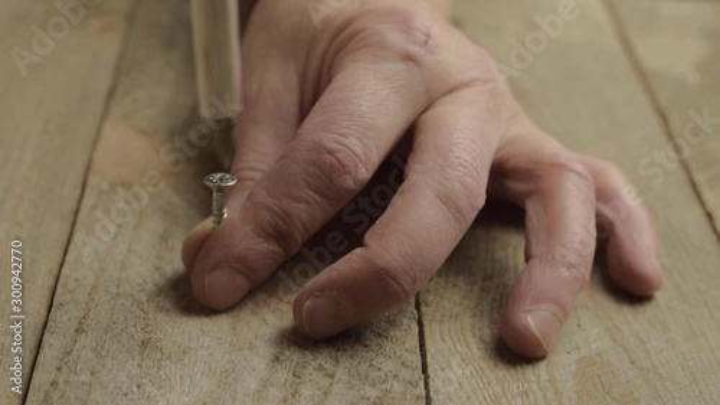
the screw at (218, 193) depth value (millimeters): 398
